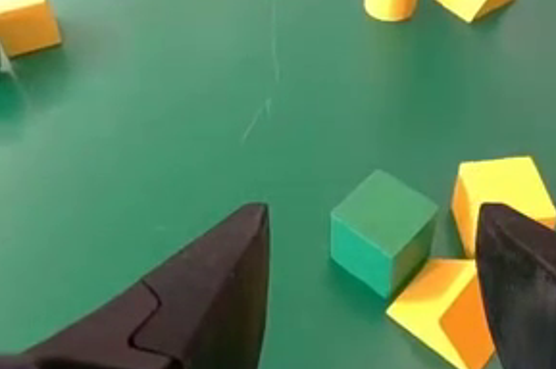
1. Is the green cube's width under 2 centimeters?
no
2. What depth does the camera see the green cube at?
22.5 centimeters
3. How far away from the viewer does the yellow wedge sit?
21.5 centimeters
